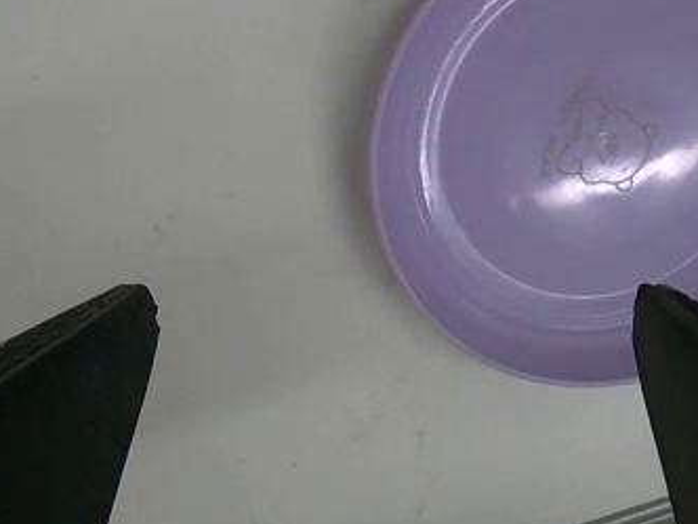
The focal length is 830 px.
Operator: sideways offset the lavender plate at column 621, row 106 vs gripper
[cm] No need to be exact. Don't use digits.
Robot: Right nine centimetres.
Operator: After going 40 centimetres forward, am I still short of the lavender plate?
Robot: No.
